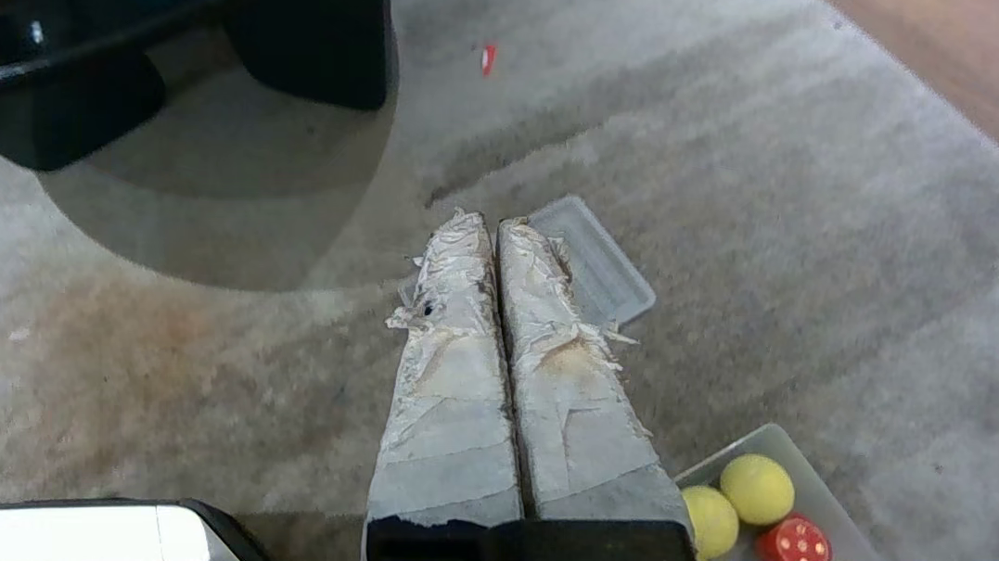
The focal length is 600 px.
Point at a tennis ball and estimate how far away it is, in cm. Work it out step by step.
Location: (753, 481)
Edges: (733, 505), (785, 471)
Size in the image = √((785 - 733)² + (505 - 471)²) = 62 px
True size ≈ 6.1 cm
Depth = focal length × true size / size in the image = 600 × 6.1 / 62 = 59.0 cm
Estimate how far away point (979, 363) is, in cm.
67.1
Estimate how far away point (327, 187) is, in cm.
86.6
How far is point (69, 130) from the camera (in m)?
0.89
